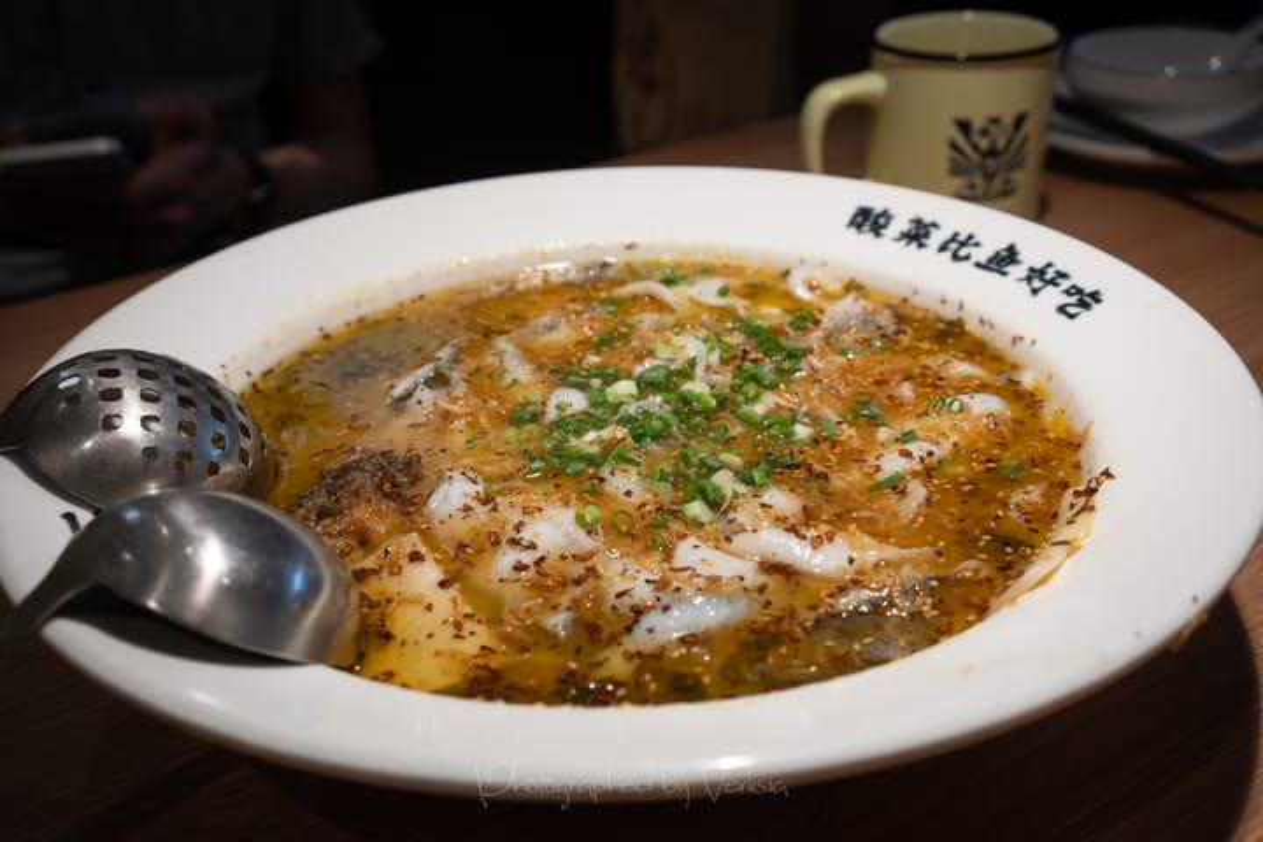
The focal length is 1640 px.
From the viewpoint of this photo, the point at (1246, 446) is 49.0 centimeters away.
From the camera's viewpoint, the closer of the mug handle at (830, 104) and the point at (474, 351) is the point at (474, 351).
Taking depth into account, the beige mug at (951, 106) and the point at (769, 193) are 10.0 centimeters apart.
